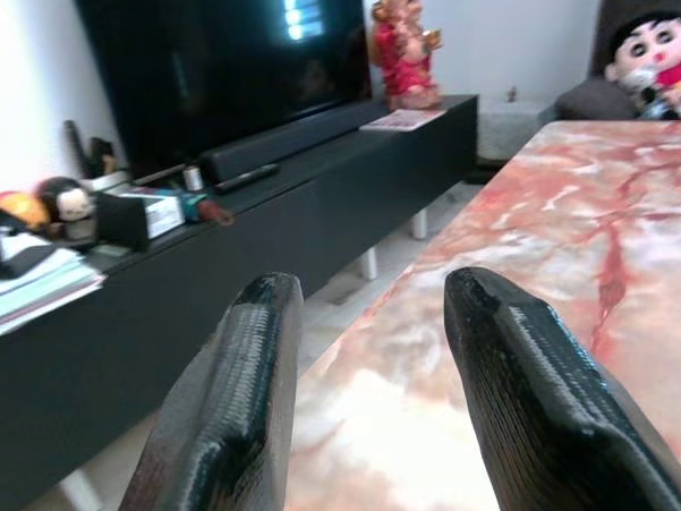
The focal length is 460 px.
1. So how far away from us is the surface at (536, 155) in this picture in mm? Digits only.
599
2. The surface at (74, 188) is how far from the camera in mm? Digits only.
1017
3. please estimate depth for the surface at (20, 226)
Give it in mm. Digits only.
751
